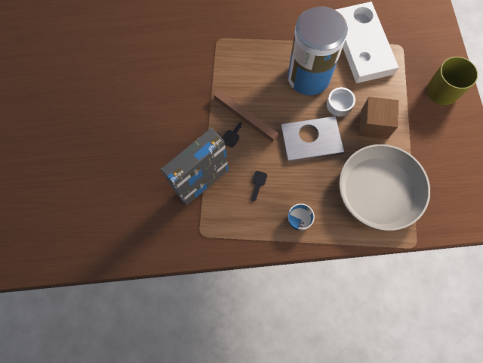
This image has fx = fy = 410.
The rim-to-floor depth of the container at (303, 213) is 15 mm.
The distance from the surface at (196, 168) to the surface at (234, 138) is 128 mm.
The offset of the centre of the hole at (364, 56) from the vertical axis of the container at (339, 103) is 81 mm.
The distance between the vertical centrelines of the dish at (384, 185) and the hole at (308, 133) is 129 mm.
